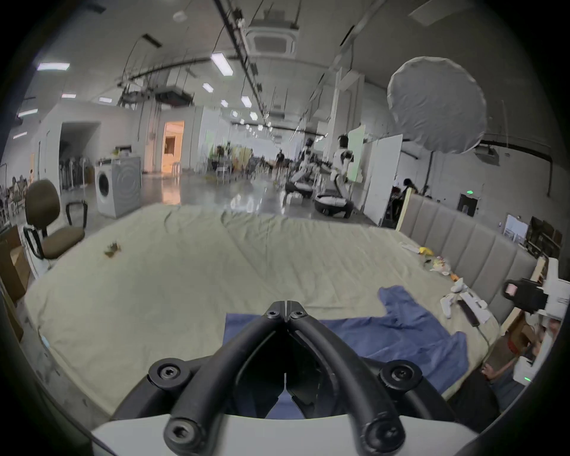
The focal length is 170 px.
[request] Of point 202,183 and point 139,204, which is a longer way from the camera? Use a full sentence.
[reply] Looking at point 202,183 and point 139,204, the one further back is point 202,183.
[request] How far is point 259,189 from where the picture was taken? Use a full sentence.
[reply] Relative to the camera, point 259,189 sits at a depth of 4.7 meters.
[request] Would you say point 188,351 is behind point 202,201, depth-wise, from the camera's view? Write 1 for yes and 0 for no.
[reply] 0
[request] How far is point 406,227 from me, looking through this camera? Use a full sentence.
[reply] Point 406,227 sits 1.1 meters from the camera.
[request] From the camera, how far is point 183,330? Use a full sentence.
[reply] Point 183,330 is at a depth of 0.3 meters.
